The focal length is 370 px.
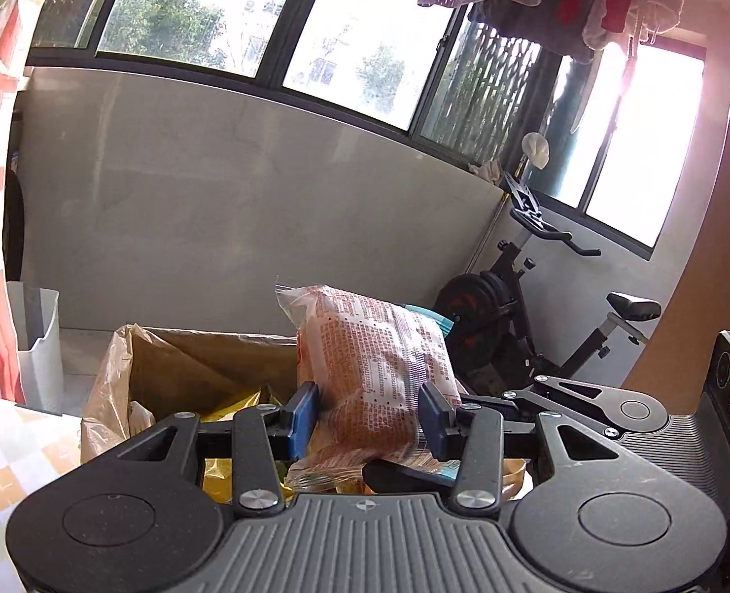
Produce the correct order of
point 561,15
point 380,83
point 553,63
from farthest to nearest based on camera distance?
point 553,63
point 380,83
point 561,15

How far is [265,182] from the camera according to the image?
1.32 m

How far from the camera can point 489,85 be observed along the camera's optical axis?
1.79 m

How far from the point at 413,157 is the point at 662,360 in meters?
1.29

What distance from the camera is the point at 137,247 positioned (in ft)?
3.86

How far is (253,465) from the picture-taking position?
2.79 inches

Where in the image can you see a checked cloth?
(9, 458)

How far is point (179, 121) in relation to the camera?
1049 millimetres

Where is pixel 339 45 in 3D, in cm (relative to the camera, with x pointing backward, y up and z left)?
(-129.7, 106.1, 10.9)

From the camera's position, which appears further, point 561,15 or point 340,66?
point 340,66

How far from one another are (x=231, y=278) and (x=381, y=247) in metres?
0.70

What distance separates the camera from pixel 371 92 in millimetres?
1476

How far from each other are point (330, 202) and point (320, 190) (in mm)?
76

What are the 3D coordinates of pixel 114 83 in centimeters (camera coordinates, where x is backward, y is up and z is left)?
(-85.8, 71.5, 83.2)

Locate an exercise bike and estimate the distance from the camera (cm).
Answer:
(517, 315), 156.2 cm

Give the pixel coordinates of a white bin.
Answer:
(40,345)

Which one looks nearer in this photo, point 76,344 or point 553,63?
point 76,344

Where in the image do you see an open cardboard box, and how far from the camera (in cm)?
(202,359), 30.8 cm

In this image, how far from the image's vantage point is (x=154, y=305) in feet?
4.33

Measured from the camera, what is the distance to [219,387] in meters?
0.32

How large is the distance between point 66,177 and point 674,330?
6.453 feet
